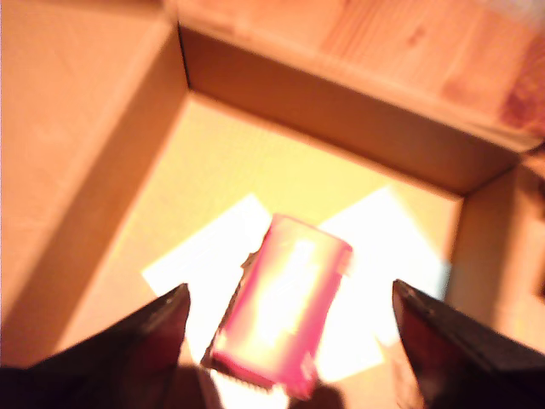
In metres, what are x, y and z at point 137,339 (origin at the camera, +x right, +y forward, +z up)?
(-0.033, 0.092, -0.031)

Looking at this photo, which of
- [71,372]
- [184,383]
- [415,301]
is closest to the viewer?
[71,372]

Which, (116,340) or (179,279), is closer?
(116,340)

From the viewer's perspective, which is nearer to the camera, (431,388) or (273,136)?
(431,388)

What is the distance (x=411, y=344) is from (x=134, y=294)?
0.611 feet

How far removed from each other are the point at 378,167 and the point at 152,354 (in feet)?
0.744

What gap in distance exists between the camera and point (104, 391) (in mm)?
79

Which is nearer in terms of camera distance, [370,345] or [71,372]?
[71,372]

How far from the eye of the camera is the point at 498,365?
7.5 centimetres

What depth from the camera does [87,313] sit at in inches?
9.43

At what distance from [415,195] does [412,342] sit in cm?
19.0

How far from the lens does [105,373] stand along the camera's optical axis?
0.079 m

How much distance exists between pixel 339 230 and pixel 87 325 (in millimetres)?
172

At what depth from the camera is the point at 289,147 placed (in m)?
0.287

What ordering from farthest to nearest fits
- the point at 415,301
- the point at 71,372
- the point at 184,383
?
the point at 184,383 > the point at 415,301 > the point at 71,372

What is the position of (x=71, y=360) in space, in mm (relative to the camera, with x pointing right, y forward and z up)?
(-43, 81, -32)

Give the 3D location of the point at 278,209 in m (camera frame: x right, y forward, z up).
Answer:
(0.003, 0.269, -0.001)

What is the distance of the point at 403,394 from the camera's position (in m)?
0.236

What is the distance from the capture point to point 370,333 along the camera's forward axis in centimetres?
24.7

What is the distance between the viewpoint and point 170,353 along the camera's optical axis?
111 millimetres

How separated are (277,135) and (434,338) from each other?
0.704 feet

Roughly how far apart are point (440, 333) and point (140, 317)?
0.250ft

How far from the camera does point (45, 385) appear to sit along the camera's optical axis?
64 millimetres
